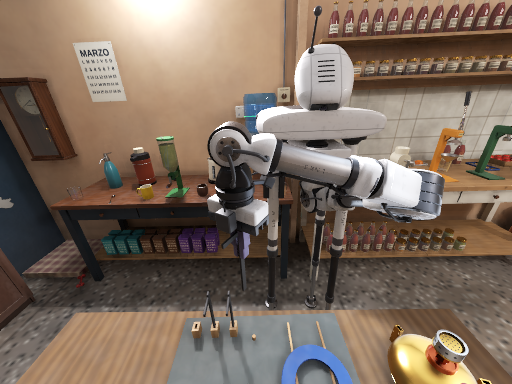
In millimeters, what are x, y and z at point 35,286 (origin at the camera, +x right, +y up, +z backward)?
(-1993, -854, -1825)

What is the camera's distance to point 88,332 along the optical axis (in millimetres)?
635

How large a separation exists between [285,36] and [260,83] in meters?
0.363

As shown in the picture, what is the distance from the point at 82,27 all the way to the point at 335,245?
2332mm

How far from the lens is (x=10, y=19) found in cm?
151.2

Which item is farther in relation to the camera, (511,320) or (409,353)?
(511,320)

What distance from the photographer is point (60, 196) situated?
7.016 ft

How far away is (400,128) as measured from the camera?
5.888ft

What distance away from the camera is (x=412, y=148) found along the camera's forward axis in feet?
6.127

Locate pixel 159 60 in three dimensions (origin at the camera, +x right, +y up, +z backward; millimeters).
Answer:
(-769, 1048, -1609)

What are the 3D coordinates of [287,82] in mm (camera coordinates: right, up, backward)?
(259, 901, -1661)

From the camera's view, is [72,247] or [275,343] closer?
[275,343]

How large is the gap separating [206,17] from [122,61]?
75.4 centimetres

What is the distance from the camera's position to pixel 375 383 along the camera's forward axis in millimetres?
498

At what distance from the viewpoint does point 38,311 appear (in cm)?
160.1

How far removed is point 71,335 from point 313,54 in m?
1.149

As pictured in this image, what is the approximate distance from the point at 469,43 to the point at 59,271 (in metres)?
3.943

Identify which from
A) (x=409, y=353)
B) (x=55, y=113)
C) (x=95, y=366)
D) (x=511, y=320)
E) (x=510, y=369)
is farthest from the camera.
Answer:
(x=55, y=113)

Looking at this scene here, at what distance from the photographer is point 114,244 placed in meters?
1.814

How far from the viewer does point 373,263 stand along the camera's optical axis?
1924 millimetres

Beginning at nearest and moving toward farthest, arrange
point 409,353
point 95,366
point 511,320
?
point 409,353, point 95,366, point 511,320

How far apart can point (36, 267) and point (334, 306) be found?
2.743 meters

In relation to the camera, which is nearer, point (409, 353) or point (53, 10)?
point (409, 353)
